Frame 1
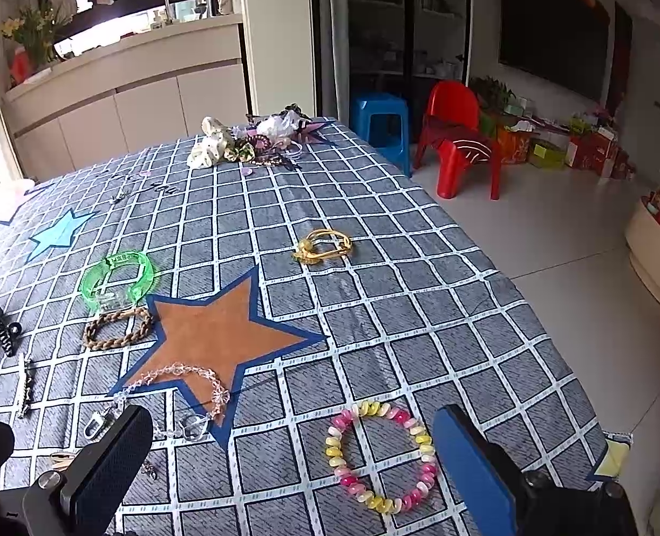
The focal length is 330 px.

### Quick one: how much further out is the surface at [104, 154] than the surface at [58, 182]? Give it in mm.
Roughly 696 millimeters.

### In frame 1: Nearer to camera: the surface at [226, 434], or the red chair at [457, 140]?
The surface at [226, 434].

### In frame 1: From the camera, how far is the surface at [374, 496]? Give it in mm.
Roughly 148 millimeters.

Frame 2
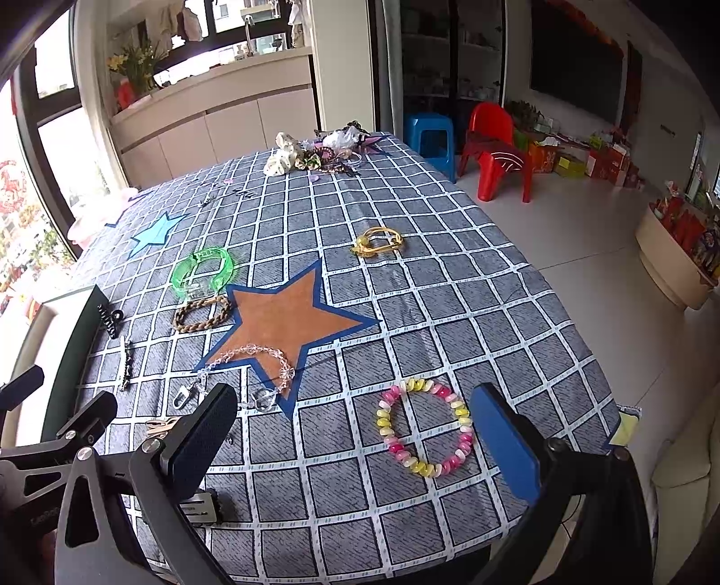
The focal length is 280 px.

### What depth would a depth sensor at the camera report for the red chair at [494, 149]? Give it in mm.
Roughly 1215 millimeters.

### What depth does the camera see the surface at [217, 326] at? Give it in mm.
Roughly 241 millimeters.

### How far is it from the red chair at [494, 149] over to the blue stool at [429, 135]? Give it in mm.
Roughly 388 millimeters.

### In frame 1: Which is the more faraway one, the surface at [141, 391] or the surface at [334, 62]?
The surface at [334, 62].

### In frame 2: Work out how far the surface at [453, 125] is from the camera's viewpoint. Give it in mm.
Roughly 1388 millimeters.

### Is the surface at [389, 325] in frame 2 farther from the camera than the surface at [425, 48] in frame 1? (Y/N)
N.

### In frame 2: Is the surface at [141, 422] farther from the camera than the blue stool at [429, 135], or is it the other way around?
The blue stool at [429, 135].

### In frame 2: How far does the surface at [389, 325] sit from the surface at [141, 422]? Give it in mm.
Roughly 238 millimeters.

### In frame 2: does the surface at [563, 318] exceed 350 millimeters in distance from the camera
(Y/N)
N.

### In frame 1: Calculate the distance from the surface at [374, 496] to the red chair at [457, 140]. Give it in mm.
Roughly 1592 millimeters.

